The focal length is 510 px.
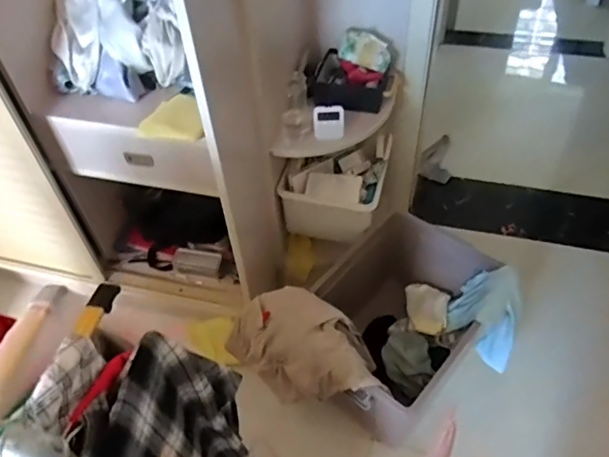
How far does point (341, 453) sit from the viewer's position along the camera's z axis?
1307 mm

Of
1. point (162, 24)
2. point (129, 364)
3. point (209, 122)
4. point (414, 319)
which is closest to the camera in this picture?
point (129, 364)

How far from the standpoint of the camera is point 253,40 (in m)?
1.04

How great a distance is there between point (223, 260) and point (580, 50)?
6.388 ft

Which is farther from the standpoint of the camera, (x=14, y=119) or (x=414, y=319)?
(x=414, y=319)

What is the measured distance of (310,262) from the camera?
157.7 centimetres

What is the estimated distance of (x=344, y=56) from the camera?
1.26 m

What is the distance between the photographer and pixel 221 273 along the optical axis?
1.50m

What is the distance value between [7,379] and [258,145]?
2.667 feet

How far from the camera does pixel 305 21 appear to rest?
127.3 centimetres

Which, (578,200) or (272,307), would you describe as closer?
(272,307)

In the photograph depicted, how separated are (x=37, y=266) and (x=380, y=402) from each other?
1159 millimetres

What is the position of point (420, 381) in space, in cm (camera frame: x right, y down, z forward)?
(29.5, 39.0, 129.1)

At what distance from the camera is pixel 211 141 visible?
96.3 centimetres

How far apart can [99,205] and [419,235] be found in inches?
36.96

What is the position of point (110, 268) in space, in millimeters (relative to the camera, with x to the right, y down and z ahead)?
(-610, 127, 1595)

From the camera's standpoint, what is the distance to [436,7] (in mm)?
1250

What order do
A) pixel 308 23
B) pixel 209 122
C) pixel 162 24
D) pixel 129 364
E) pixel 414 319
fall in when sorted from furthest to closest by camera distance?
pixel 414 319, pixel 308 23, pixel 162 24, pixel 209 122, pixel 129 364

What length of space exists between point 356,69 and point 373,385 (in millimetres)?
771

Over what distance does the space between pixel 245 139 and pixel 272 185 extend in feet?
0.56

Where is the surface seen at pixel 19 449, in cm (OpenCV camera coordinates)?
(-20.8, 16.1, 37.0)

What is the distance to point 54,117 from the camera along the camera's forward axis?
1168 millimetres

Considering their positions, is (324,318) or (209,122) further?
(324,318)
